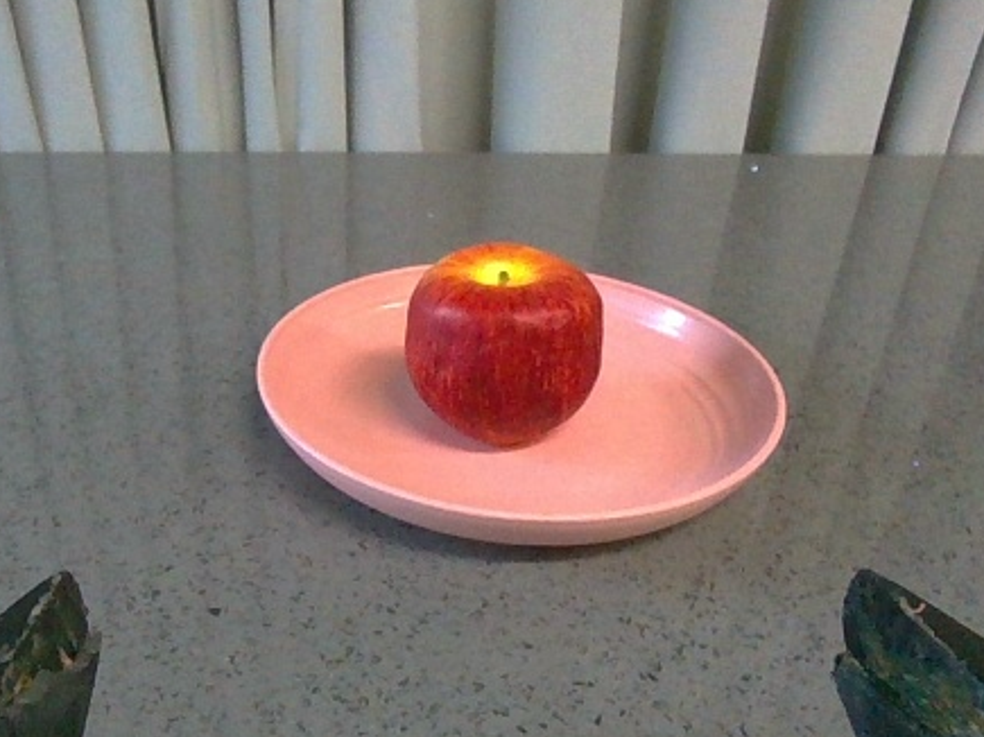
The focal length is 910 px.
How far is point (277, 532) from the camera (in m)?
0.298
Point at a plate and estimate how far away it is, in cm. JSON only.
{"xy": [682, 417], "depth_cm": 35.1}
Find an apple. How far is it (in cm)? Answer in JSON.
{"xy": [507, 315], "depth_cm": 29.8}
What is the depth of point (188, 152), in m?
0.705
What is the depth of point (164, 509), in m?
0.310
